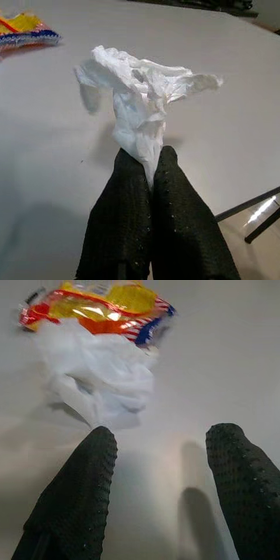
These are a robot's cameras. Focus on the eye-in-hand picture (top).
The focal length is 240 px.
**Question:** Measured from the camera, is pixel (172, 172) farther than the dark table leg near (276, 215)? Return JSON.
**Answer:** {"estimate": false}

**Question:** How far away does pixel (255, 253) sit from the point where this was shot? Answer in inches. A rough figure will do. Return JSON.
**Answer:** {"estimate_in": 37}

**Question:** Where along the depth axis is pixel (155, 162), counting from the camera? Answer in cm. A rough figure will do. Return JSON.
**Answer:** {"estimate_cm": 8}

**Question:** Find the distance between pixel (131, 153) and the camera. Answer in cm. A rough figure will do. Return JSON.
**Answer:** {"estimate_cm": 8}

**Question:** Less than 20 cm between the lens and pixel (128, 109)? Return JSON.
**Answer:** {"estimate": true}

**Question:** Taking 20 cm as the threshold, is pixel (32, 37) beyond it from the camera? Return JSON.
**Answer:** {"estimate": true}

